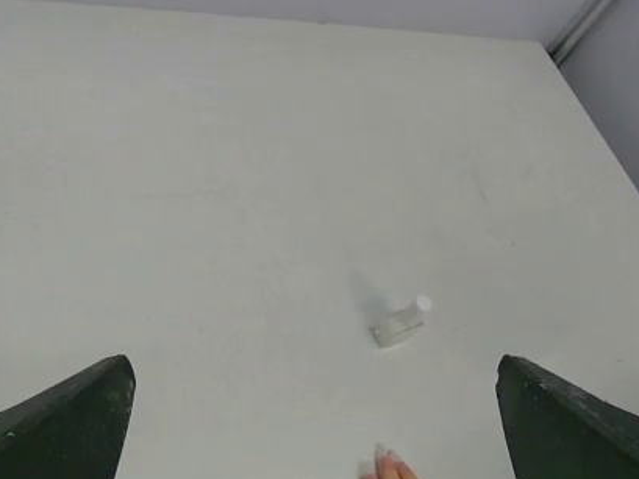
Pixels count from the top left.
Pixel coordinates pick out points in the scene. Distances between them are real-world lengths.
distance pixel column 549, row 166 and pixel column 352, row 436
49.5 centimeters
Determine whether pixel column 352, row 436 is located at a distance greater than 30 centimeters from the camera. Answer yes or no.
yes
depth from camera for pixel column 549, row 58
97.4 centimeters
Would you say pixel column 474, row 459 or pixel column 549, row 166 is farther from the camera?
pixel column 549, row 166
